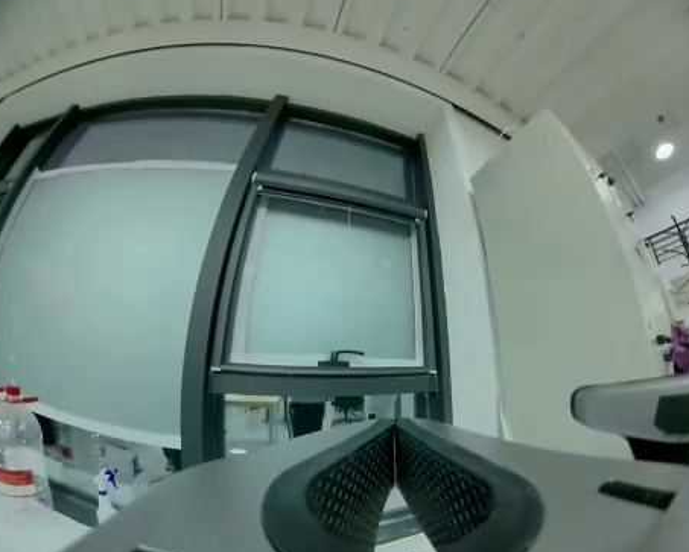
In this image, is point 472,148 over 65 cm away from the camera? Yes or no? Yes.
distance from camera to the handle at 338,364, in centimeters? 80.1 cm.
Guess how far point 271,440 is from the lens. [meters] 0.708 m.
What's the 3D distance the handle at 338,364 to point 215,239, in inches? 25.2 in.
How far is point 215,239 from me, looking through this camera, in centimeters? 82.6 cm.
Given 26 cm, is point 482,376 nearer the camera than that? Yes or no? No.
